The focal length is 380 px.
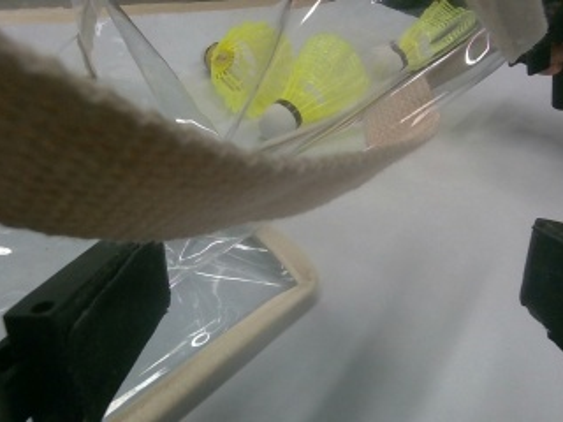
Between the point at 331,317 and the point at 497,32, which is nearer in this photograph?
the point at 497,32

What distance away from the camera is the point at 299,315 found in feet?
0.553

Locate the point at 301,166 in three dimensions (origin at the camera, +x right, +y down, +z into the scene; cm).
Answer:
(0.3, -0.5, 4.7)

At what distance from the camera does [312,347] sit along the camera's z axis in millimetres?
159

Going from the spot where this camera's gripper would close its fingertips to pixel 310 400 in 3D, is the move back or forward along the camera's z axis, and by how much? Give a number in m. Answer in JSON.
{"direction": "forward", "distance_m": 0.031}

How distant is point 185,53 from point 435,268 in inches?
11.22

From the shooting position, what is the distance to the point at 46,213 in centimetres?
4.4

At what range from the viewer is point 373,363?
0.158 metres

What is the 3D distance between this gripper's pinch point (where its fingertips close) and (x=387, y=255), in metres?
0.101

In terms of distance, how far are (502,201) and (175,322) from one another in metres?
0.229

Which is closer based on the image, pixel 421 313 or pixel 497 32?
pixel 497 32

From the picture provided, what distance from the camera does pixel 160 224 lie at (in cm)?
4.4

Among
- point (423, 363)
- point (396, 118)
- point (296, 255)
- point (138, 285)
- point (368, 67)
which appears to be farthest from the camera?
point (368, 67)

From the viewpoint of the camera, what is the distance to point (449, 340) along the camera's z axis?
0.561 feet

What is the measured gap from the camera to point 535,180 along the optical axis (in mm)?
287

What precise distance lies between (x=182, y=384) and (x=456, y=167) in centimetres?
24.1

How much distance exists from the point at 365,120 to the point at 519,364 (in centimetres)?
13.4

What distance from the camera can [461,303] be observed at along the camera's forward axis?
188mm

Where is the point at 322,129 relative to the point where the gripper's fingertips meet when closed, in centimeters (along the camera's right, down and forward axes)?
(0.0, -4.1, 4.2)

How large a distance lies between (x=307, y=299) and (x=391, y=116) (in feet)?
0.299

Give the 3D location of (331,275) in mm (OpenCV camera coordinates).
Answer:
(25, 32, 189)

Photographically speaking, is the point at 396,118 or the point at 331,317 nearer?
the point at 396,118

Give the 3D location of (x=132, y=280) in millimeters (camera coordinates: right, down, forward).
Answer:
(-29, 14, 77)

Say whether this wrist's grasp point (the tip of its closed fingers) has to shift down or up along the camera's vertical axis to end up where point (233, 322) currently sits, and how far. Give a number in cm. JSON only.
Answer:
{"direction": "down", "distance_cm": 3.9}

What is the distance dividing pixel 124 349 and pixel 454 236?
0.201 m

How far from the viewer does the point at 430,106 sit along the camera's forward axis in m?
0.113

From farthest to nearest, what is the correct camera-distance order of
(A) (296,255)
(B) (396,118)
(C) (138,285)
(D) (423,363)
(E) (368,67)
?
(E) (368,67) → (A) (296,255) → (D) (423,363) → (B) (396,118) → (C) (138,285)
